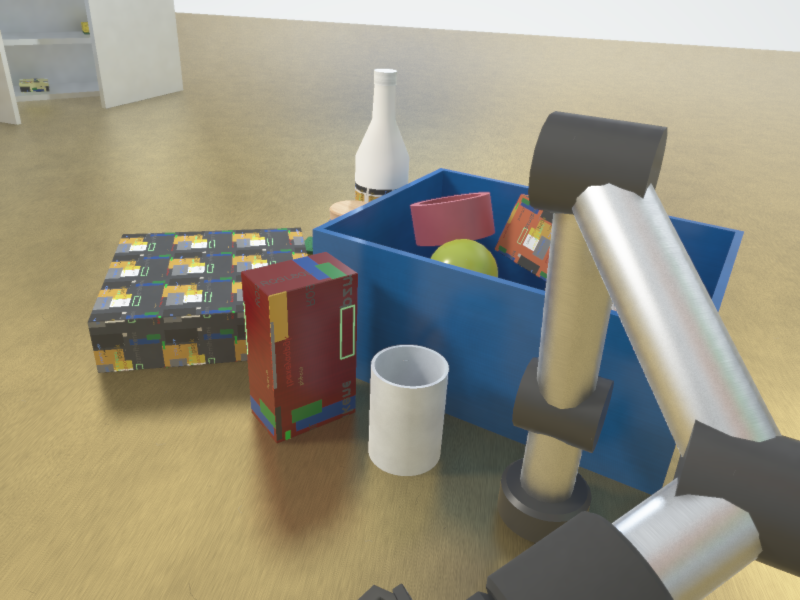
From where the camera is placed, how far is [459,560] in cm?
52.1

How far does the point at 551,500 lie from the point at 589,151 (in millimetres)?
308

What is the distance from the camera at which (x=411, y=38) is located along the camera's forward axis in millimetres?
4113

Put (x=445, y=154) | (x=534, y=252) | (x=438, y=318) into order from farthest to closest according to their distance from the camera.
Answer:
(x=445, y=154), (x=534, y=252), (x=438, y=318)

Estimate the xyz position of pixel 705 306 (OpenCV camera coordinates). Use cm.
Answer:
(15.3, 0.3, 31.9)

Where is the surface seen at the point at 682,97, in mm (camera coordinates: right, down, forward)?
(1144, -820, 2587)

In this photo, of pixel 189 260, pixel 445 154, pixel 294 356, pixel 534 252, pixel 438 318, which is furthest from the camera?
pixel 445 154

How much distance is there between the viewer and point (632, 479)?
1.972ft

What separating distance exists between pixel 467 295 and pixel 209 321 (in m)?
0.303

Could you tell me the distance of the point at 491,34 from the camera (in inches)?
182.04

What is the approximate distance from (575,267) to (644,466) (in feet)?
0.925

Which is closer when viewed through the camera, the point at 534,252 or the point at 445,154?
the point at 534,252

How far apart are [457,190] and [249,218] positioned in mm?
445

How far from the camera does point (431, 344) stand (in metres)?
0.664

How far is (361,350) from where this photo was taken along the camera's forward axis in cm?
72.0

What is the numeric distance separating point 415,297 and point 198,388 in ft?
0.873

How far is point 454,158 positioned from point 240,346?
100.2 cm

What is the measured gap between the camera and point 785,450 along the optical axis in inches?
11.20

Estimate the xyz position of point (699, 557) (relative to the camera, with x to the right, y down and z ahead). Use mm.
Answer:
(127, 110, 272)

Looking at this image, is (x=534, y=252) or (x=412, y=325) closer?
(x=412, y=325)

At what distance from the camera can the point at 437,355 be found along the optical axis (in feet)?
1.986

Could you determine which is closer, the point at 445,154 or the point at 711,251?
the point at 711,251

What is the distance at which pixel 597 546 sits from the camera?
27.0cm
